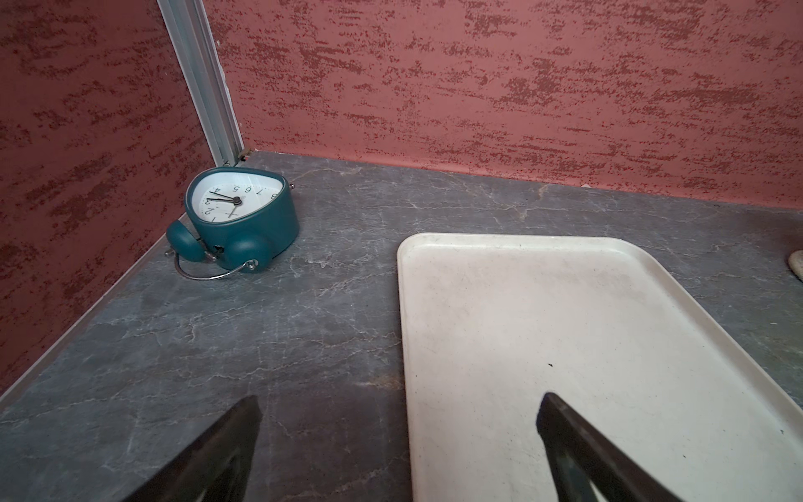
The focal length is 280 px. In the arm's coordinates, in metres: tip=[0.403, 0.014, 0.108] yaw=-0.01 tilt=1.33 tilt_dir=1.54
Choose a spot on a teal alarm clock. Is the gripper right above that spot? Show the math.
Teal alarm clock: pixel (238, 201)
Where the gripper would land: (384, 488)
Gap right in the image ≈ -0.137 m
Gap up in the image ≈ 0.181 m
Image right, in the arm's axes = (cos(yaw), sin(yaw)) = (cos(-0.01), sin(-0.01)) = (1.000, -0.010)
Image up, in the arm's axes = (-sin(yaw), cos(yaw)) = (0.010, 1.000)
Move = gap right * image right + gap up * image up = -0.137 * (1.000, -0.010) + 0.181 * (0.010, 1.000) = (-0.135, 0.182) m
Goal = tip + move = (0.403, 0.014) + (-0.135, 0.182) = (0.268, 0.196) m
Distance to move = sqrt((-0.135)^2 + 0.182^2) = 0.227 m
Lined up (within 0.02 m)? 0.227 >= 0.02, so no
